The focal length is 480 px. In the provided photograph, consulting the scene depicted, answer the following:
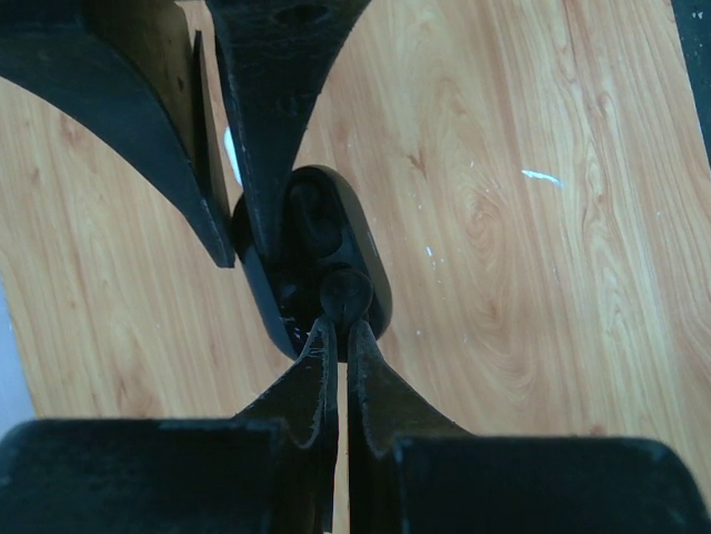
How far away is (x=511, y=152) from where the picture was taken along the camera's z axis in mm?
386

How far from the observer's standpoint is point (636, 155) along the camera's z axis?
14.21 inches

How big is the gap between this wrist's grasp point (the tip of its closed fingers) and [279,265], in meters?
0.031

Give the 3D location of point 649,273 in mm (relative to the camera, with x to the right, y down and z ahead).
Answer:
(222, 5, 364)

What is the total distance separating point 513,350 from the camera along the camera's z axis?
0.396 m

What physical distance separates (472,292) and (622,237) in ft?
0.393

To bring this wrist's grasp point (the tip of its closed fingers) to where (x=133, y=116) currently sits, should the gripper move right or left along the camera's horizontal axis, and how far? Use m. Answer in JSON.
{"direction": "left", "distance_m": 0.038}

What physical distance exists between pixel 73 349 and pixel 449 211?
0.435 meters

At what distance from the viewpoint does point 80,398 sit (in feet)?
1.740

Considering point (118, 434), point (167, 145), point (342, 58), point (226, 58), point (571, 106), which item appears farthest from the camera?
point (342, 58)

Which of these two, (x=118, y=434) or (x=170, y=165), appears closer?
(x=118, y=434)

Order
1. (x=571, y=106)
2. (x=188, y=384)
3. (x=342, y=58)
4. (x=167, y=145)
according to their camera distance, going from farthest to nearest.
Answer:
(x=188, y=384) → (x=342, y=58) → (x=571, y=106) → (x=167, y=145)

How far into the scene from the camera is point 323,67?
3.32 inches

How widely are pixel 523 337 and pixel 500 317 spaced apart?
0.080 feet

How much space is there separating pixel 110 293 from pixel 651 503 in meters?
0.554

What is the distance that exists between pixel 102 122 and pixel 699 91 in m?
0.406

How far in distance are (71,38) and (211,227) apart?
77 millimetres

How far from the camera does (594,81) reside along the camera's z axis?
1.199 ft

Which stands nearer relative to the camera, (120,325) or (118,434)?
(118,434)

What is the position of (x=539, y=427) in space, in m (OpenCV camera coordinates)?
(0.151, 0.132, 0.395)

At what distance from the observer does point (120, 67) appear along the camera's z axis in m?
0.072

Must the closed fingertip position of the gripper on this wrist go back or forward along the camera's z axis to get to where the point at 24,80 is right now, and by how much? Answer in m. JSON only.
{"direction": "back", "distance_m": 0.078}

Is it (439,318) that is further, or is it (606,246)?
(439,318)

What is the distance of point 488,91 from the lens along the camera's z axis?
1.272 ft

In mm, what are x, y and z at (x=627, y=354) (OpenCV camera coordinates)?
(211, 68, 372)

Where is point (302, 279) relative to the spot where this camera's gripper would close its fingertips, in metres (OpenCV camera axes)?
(-0.014, -0.015, 0.013)

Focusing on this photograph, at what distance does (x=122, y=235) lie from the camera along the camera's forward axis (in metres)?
0.498
